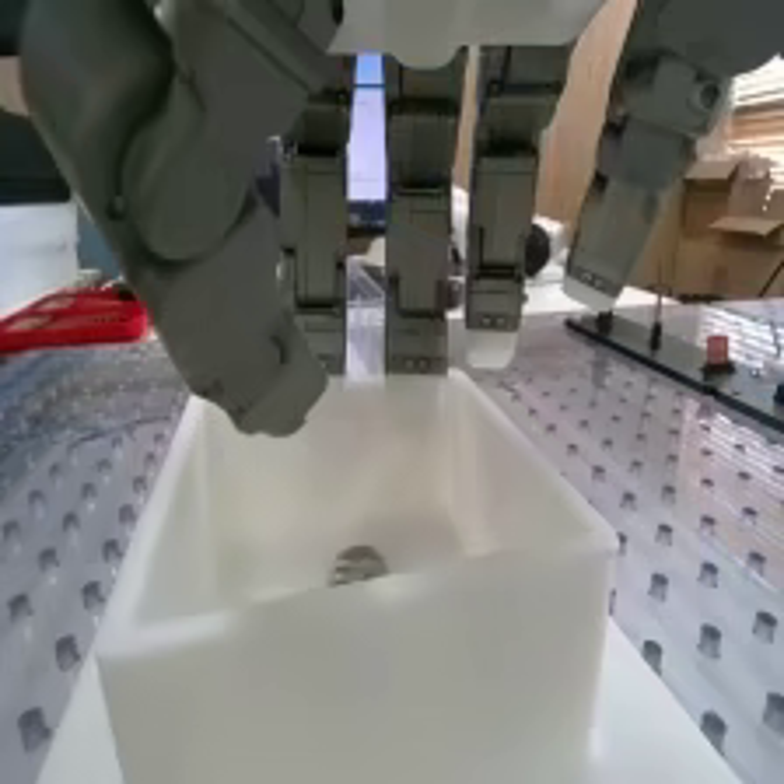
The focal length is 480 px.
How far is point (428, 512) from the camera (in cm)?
20.7
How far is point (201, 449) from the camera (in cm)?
16.7
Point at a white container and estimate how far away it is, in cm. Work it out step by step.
Location: (376, 684)
Endpoints: (120, 579), (610, 579)
Span in pixels = 610 - 120 = 490 px
Actual span ≈ 10.8 cm
Depth = focal length * actual span / span in pixels = 480 * 10.8 / 490 = 10.6 cm
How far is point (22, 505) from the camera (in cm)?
23.9
